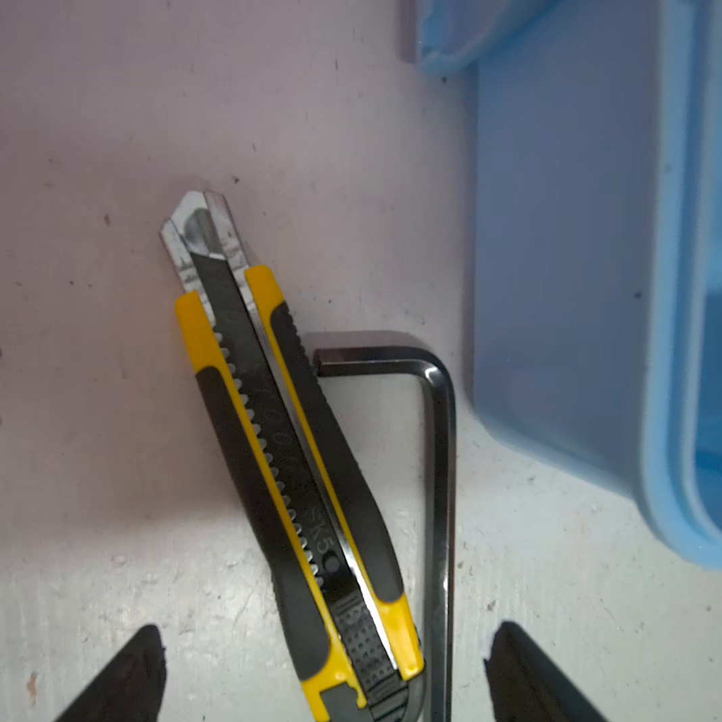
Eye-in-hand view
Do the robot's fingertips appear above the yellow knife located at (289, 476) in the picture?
No.

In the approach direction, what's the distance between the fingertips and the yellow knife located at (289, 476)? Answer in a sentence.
The yellow knife located at (289, 476) lies ahead of the gripper tips, along the gripper axis, by 0.045 metres.

